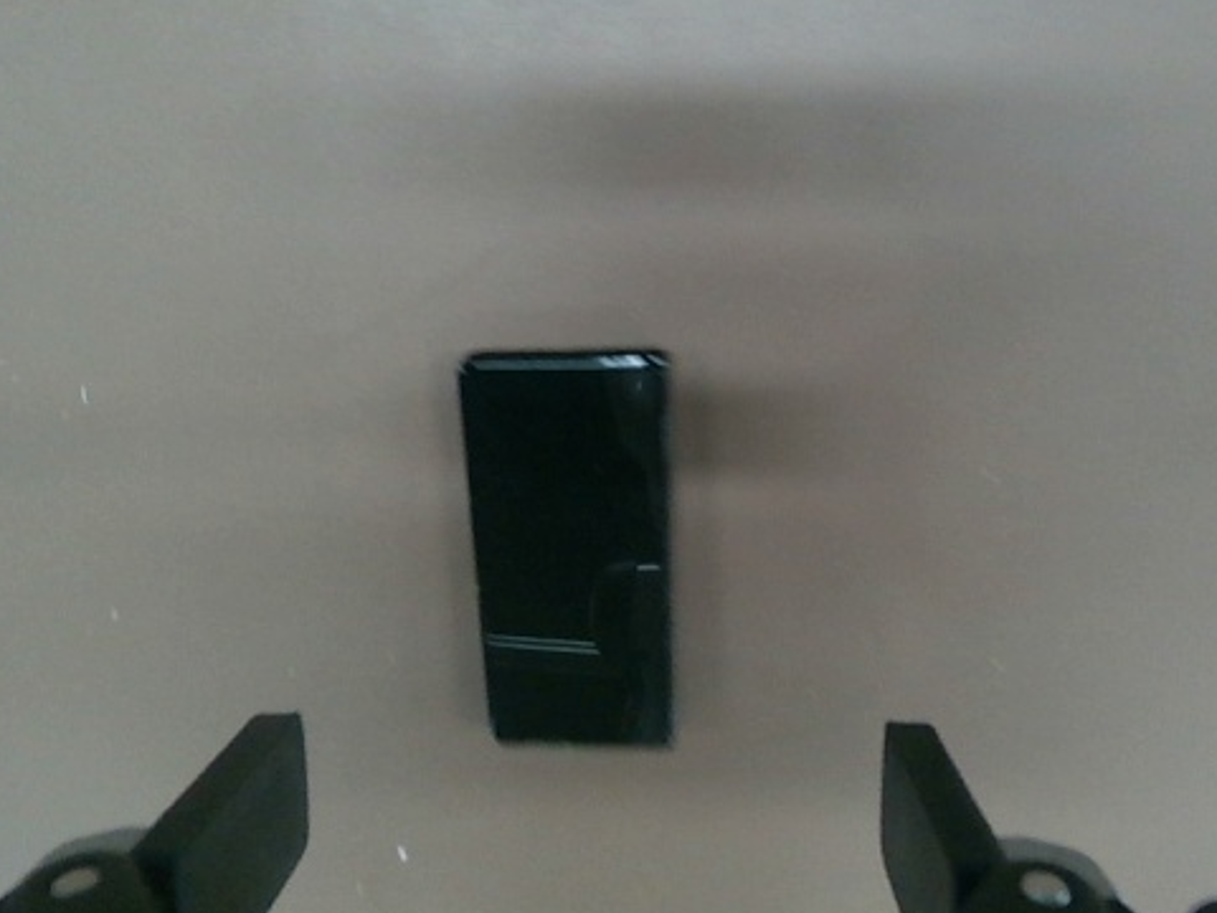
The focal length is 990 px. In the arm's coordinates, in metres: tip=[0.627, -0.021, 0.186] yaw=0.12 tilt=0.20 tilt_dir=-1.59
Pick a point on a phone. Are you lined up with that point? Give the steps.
Phone: at (564, 422)
Where the gripper would land: (644, 400)
Error right in the image ~ -0.027 m
Error up in the image ~ -0.008 m
Image right, in the arm's axes = (cos(yaw), sin(yaw)) = (cos(0.12), sin(0.12)) = (0.993, 0.120)
Image up, in the arm's axes = (-sin(yaw), cos(yaw)) = (-0.120, 0.993)
Move = error right * image right + error up * image up = -0.027 * (0.993, 0.120) + (-0.008) * (-0.120, 0.993) = (-0.026, -0.011) m
Target = tip + move = (0.627, -0.021) + (-0.026, -0.011) = (0.601, -0.032) m
Length of the move = sqrt((-0.026)**2 + (-0.011)**2) = 0.028 m
Lined up (within 0.02 m)? 0.028 >= 0.02, so no
